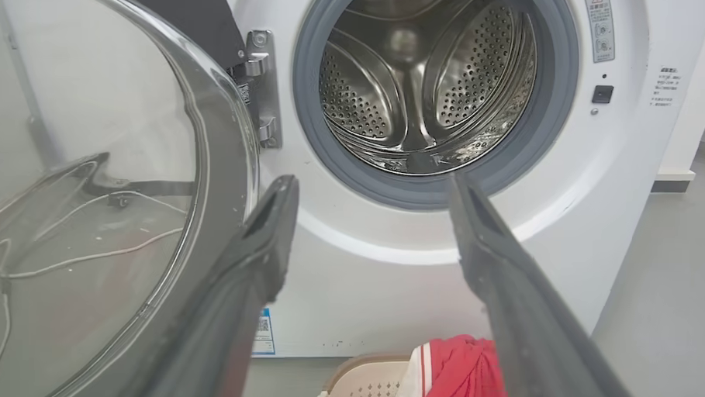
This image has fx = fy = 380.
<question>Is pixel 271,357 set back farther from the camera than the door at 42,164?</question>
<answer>yes</answer>
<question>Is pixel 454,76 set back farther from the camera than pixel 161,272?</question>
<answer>yes</answer>
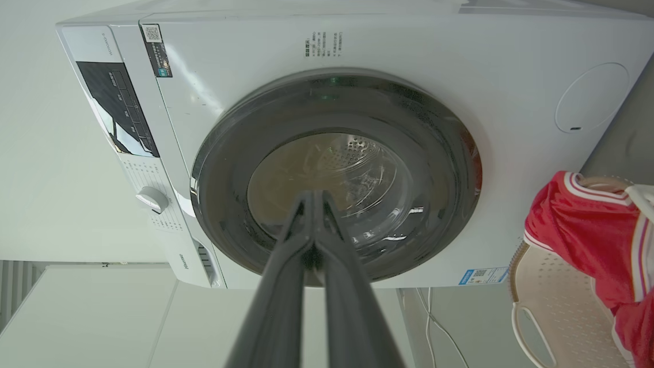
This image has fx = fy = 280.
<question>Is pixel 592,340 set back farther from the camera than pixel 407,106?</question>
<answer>yes</answer>
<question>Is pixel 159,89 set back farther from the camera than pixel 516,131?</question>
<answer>no</answer>
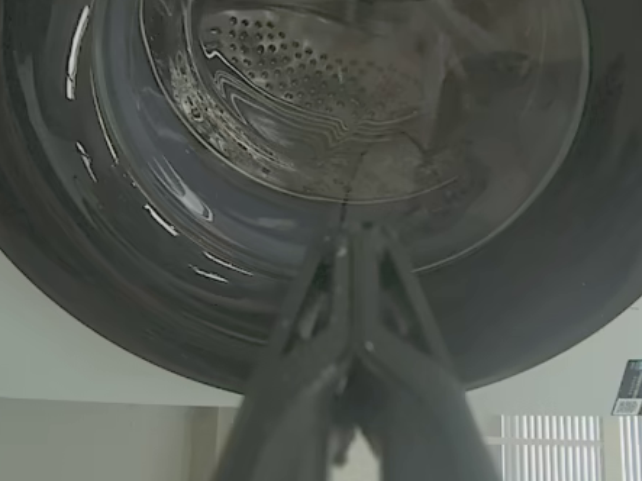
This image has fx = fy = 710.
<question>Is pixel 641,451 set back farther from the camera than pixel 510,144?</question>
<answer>yes</answer>
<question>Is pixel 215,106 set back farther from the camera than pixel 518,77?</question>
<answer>yes</answer>
